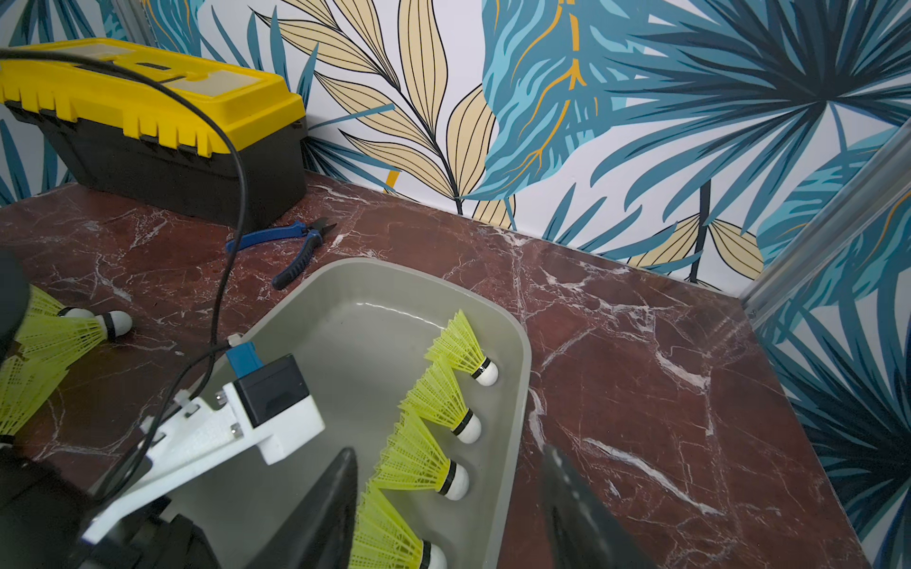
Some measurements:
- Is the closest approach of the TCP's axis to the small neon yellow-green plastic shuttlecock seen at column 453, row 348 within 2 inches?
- no
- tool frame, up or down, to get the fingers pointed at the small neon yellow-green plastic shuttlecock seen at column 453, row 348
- down
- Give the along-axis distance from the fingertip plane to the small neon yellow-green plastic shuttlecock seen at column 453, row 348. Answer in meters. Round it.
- 0.21 meters
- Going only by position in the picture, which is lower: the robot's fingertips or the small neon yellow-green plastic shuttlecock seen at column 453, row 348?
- the robot's fingertips
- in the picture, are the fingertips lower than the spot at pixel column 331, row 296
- yes
